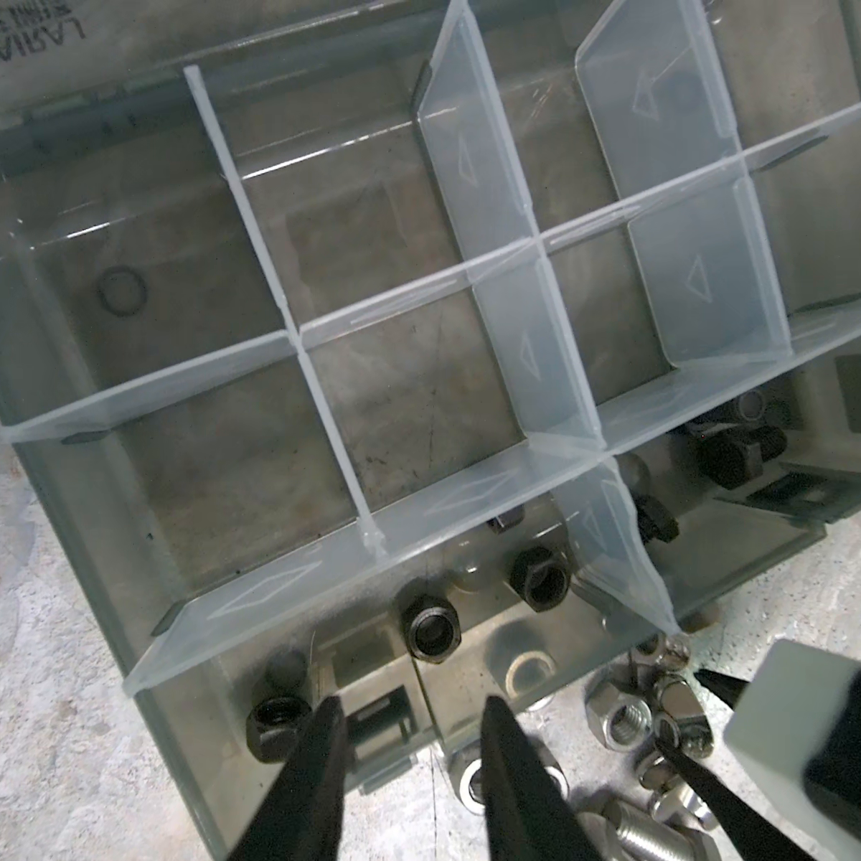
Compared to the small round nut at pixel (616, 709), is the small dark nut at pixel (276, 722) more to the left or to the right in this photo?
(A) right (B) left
(B) left
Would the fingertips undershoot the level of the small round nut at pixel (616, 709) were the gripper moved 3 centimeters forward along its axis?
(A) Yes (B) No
(A) Yes
